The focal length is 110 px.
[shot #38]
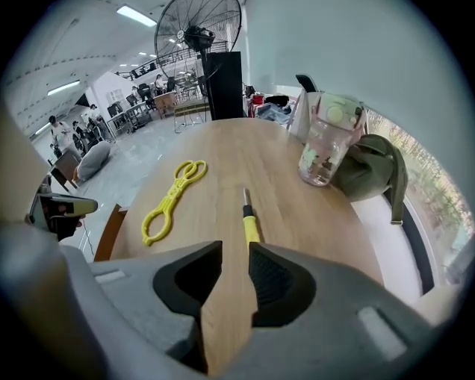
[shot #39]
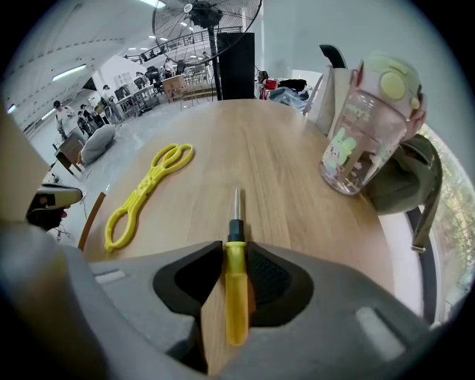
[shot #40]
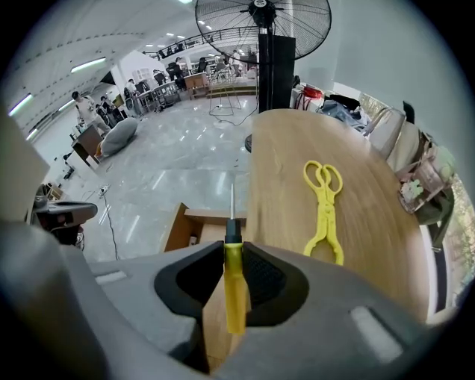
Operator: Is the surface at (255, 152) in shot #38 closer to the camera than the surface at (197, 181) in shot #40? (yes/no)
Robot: Yes.
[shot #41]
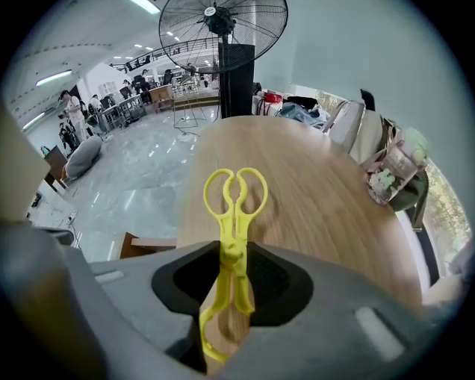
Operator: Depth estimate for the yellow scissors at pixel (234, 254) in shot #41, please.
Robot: About 10.3 cm.
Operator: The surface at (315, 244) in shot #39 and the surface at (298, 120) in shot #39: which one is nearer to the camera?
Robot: The surface at (315, 244) in shot #39.
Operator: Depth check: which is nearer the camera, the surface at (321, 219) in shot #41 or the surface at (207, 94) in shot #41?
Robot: The surface at (321, 219) in shot #41.
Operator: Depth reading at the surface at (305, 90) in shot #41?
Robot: About 67.0 cm.
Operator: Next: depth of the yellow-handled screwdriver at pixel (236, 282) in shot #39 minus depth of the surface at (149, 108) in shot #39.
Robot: About -268.6 cm.
